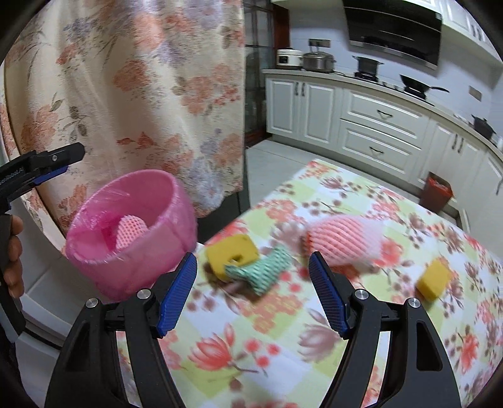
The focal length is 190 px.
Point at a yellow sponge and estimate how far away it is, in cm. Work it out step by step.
Pixel: (238, 249)
Opposite edges: (211, 267), (254, 244)
Span in the image = sqrt((254 - 211)^2 + (267 - 244)^2) = 49 px
Actual span ≈ 6.7 cm
Depth = focal length * actual span / span in the image = 190 * 6.7 / 49 = 26.0 cm
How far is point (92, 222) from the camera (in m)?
0.295
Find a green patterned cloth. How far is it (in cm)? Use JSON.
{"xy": [271, 350], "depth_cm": 18.2}
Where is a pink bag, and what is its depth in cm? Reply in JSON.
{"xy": [152, 196], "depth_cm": 39.3}
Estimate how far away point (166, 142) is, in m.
0.394
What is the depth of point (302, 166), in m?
1.624
